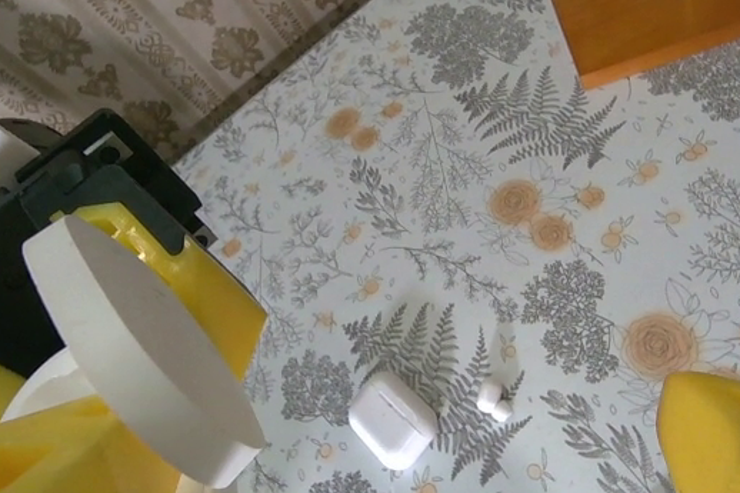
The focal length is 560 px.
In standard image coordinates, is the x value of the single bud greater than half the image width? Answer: yes
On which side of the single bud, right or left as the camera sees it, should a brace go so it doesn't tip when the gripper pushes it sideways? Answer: right
